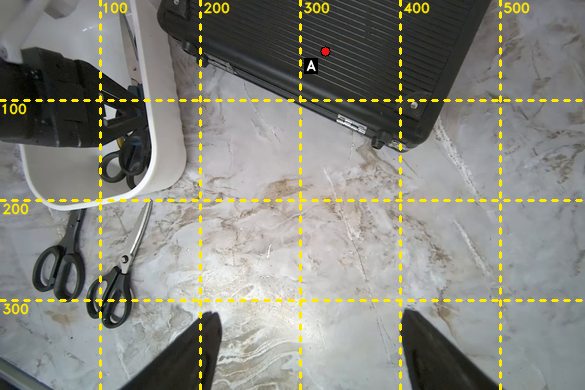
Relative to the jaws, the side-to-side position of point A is 1.1 centimeters to the right.
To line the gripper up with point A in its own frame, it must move 10.8 centimeters up.
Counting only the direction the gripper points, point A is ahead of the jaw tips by 17.8 centimeters.
